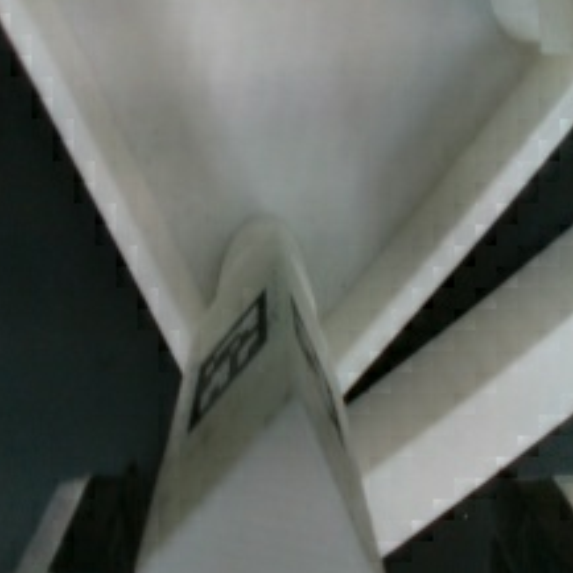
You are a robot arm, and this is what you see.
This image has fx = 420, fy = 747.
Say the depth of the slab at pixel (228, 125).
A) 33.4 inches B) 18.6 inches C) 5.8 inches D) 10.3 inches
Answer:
C
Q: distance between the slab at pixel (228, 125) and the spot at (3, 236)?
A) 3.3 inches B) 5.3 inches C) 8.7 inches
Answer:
A
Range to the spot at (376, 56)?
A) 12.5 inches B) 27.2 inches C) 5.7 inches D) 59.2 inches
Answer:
C
